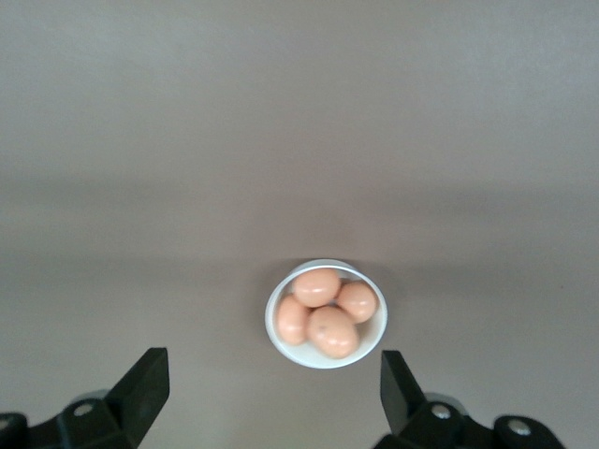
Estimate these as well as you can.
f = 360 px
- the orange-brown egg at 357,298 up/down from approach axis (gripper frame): 3.4 centimetres down
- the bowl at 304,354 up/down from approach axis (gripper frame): 9.8 centimetres down
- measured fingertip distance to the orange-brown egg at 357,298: 20.2 centimetres
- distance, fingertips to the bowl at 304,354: 22.3 centimetres
